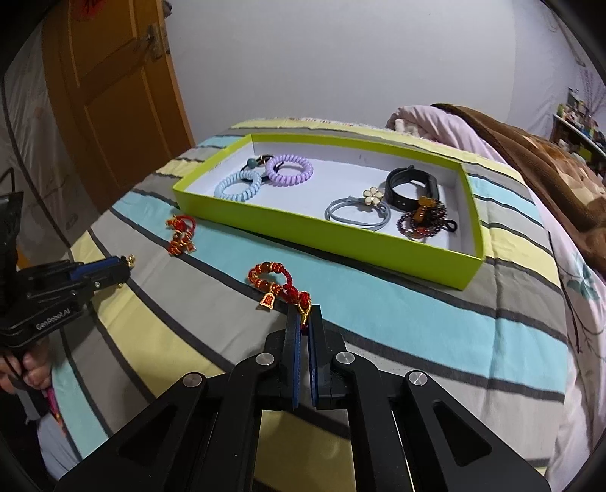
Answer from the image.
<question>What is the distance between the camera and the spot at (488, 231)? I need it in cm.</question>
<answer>16.8 cm</answer>
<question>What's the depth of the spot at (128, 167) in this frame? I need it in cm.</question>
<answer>96.8 cm</answer>
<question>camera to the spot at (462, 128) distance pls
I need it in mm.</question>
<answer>387 mm</answer>
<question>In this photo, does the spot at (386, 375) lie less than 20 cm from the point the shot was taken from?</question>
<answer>yes</answer>
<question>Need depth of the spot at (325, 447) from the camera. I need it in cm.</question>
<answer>8.8 cm</answer>
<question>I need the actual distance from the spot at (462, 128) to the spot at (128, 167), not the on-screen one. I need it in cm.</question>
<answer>147.4 cm</answer>
